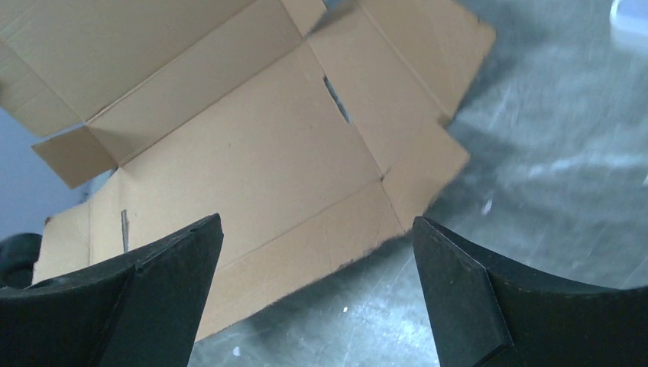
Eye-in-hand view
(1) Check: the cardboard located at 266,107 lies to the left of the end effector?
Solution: Yes
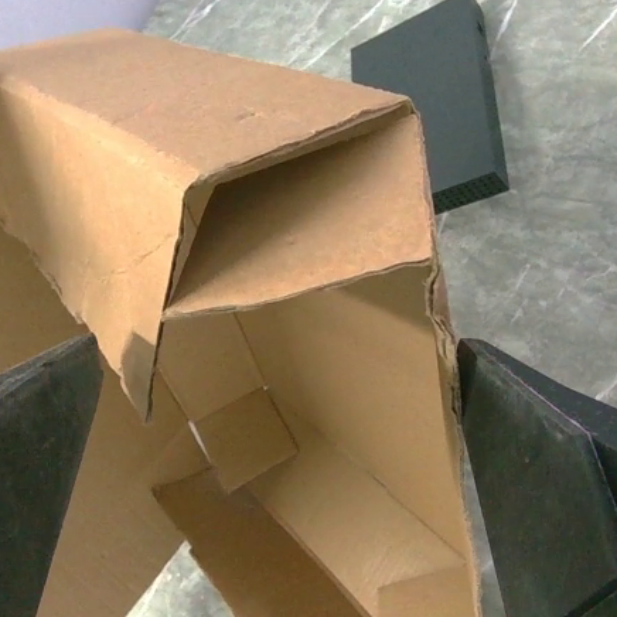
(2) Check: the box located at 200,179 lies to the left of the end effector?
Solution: Yes
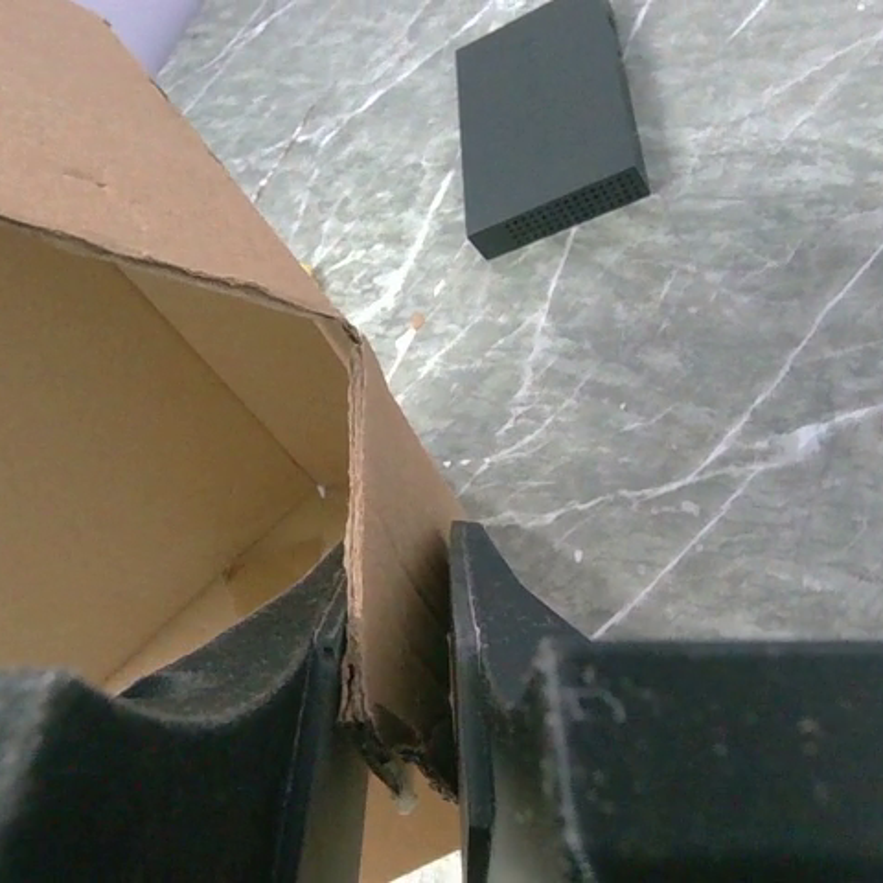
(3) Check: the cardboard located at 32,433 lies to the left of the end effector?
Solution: Yes
